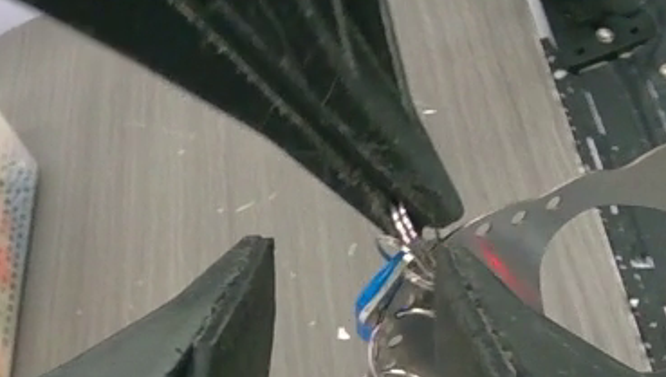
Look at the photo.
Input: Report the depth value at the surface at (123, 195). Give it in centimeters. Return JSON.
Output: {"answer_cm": 72.8}
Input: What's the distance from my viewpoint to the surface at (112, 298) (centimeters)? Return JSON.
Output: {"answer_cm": 67.1}
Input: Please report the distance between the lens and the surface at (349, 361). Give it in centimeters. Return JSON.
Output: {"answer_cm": 54.1}
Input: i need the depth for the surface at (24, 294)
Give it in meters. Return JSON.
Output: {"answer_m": 0.722}
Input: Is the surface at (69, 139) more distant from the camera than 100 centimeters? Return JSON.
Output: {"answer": false}
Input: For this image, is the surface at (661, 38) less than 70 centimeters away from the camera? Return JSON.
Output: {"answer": true}
